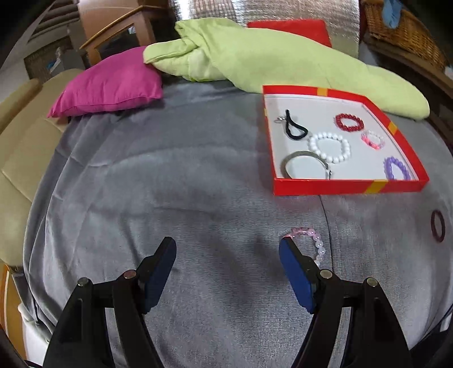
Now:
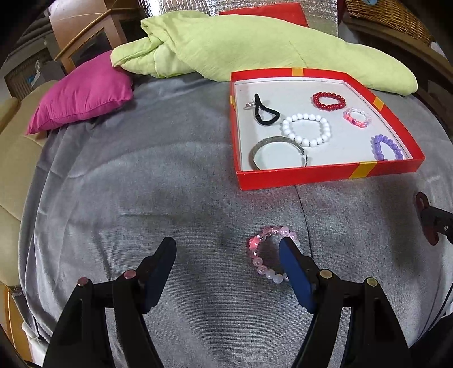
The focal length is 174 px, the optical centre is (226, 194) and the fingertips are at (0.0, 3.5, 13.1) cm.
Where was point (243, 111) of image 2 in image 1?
[274, 124]
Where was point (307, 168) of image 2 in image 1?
[331, 181]
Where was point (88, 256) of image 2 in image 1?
[111, 244]
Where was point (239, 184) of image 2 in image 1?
[274, 189]
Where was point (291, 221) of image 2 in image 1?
[316, 224]
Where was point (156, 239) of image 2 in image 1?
[194, 232]
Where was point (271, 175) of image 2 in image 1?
[301, 184]
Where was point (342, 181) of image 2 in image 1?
[358, 195]
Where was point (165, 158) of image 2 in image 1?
[200, 158]
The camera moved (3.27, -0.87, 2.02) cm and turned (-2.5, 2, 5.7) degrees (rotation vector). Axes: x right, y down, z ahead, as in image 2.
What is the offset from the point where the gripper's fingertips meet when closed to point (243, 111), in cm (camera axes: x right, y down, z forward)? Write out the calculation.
Match in image 1: (274, 124)
Lens distortion: too large to triangulate
Depth by eye ~ 24.6 cm
Right of the camera ~ 2.6 cm
Down from the camera ~ -12.7 cm
From the fingertips = (right, down, depth) - fingertips = (2.6, -12.7, 24.6) - (0.0, 3.5, 13.1) = (2.6, -16.2, 11.5) cm
Would closing now pinch that exact spot? no
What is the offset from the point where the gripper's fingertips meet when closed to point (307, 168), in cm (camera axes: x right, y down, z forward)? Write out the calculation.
Match in image 1: (331, 181)
Lens distortion: too large to triangulate
Depth by eye ~ 14.2 cm
Right of the camera ~ 7.3 cm
Down from the camera ~ -2.3 cm
From the fingertips = (right, down, depth) - fingertips = (7.3, -2.3, 14.2) - (0.0, 3.5, 13.1) = (7.3, -5.8, 1.1) cm
Would closing now pinch that exact spot? no
